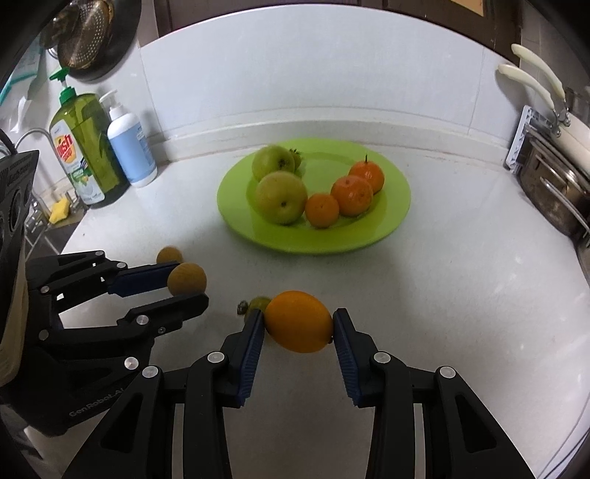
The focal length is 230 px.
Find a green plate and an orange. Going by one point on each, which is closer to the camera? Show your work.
Green plate: at (390, 221), depth ≈ 20.3 cm
Orange: at (298, 321), depth ≈ 11.1 cm
Depths: 11.1 < 20.3
Closer to the camera: orange
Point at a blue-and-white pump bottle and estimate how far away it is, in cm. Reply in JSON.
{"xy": [129, 147], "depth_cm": 26.2}
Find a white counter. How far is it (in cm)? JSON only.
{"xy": [461, 258], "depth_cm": 19.4}
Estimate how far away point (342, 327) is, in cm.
10.0
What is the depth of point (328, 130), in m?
0.336
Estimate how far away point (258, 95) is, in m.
0.300
